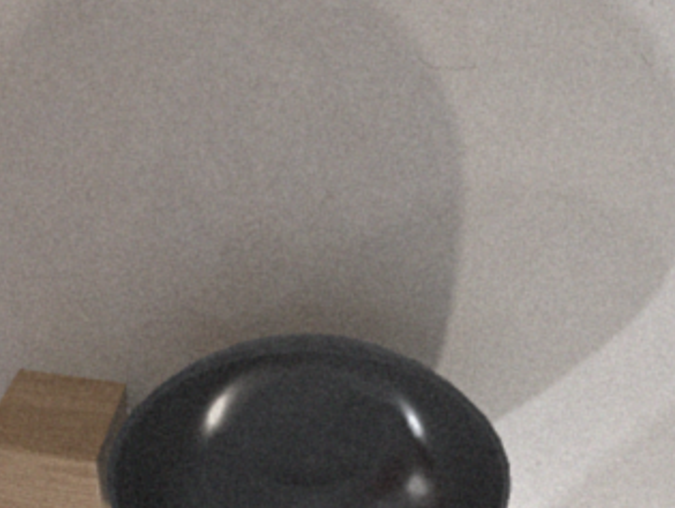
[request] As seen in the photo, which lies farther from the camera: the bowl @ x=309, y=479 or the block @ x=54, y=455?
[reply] The bowl
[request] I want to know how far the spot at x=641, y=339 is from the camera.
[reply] 248 mm
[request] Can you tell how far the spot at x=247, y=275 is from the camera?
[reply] 232 mm
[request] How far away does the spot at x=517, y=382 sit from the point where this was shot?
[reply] 256 mm
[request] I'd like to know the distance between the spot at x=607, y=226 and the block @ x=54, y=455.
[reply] 229 mm
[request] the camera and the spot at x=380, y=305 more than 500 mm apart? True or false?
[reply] False
